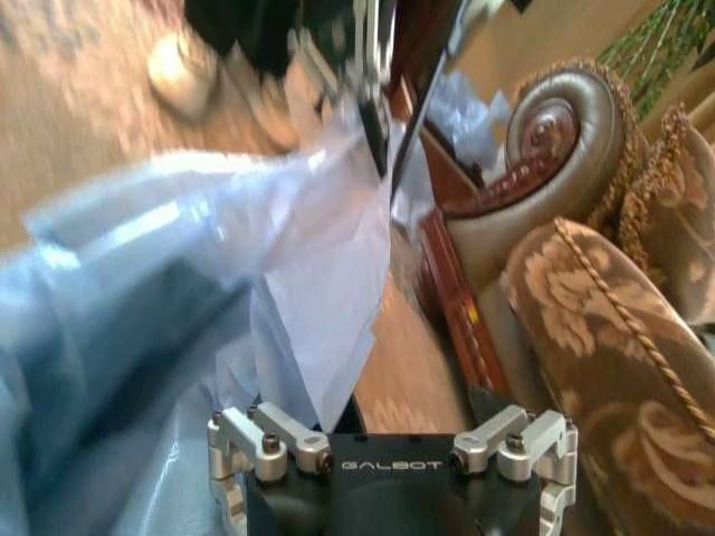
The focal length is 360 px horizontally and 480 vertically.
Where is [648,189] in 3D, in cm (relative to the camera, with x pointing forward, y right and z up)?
(72.4, 57.8, 13.1)

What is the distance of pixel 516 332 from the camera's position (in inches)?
31.56

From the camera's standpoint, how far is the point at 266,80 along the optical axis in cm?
89.1

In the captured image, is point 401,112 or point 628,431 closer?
point 628,431

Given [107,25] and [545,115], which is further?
[545,115]

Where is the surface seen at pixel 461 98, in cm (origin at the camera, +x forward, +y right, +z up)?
(149.3, 41.6, 54.8)

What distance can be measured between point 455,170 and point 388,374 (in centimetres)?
91.3

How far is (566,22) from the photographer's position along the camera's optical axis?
2.536 metres

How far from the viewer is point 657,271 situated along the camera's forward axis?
2.415 feet

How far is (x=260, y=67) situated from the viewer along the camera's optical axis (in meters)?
0.868

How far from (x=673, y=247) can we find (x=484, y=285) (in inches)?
14.70

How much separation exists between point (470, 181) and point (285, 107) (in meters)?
0.939

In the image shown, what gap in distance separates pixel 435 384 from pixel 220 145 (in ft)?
2.154

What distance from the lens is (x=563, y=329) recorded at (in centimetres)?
65.7

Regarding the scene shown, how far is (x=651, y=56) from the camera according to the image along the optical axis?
6.744 ft

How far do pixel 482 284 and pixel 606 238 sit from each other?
274mm

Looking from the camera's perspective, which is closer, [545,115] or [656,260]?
[656,260]

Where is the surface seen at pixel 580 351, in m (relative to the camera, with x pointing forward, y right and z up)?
(0.630, 0.382, -0.098)

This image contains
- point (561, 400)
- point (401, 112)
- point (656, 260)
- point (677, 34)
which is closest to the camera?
point (561, 400)

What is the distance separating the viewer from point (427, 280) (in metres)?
1.066

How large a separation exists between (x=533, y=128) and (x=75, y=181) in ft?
3.064

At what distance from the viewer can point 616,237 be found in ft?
2.496

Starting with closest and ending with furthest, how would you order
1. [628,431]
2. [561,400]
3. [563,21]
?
[628,431]
[561,400]
[563,21]
